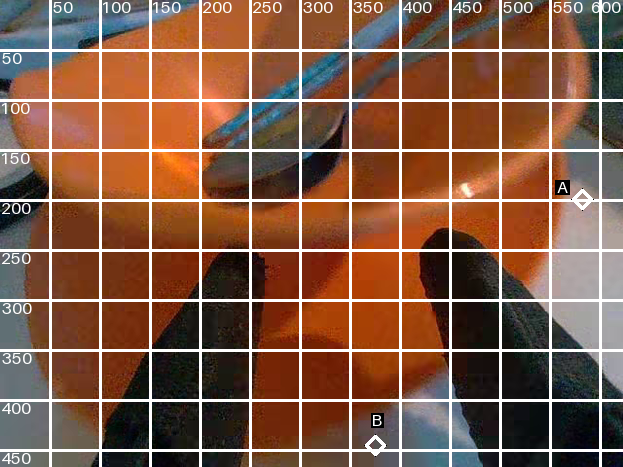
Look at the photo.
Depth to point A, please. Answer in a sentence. It's roughly 0.167 m from the lens.
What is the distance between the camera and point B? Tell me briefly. 0.105 m, roughly.
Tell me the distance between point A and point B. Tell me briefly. About 0.135 m.
